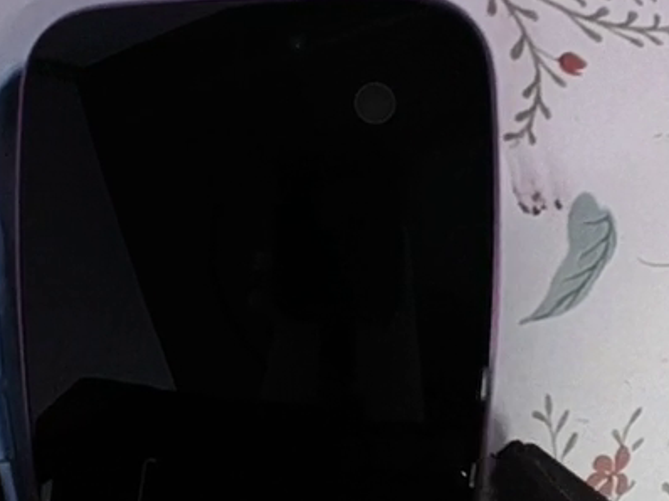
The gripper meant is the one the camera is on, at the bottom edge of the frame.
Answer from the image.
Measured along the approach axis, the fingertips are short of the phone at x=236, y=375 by 0.9cm.
